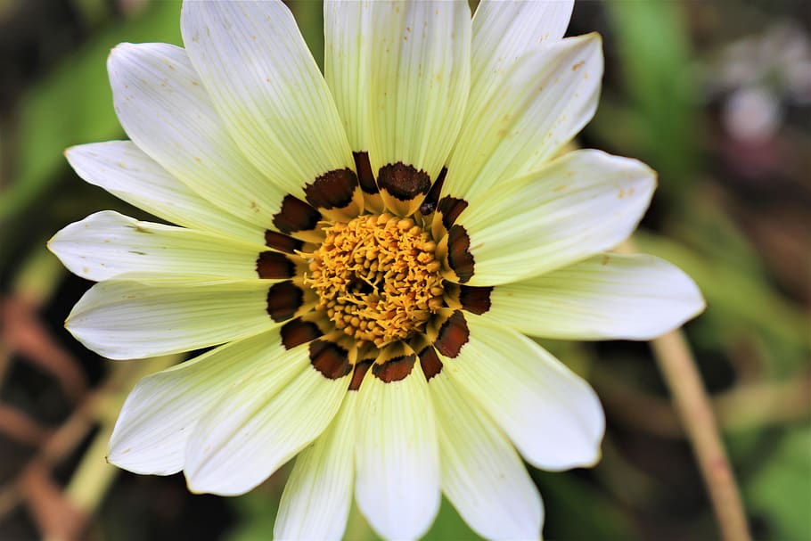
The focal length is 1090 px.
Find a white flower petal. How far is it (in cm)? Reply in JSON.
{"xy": [150, 250], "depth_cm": 12.6}
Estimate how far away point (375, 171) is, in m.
0.133
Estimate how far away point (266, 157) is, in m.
0.129
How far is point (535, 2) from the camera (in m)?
0.120
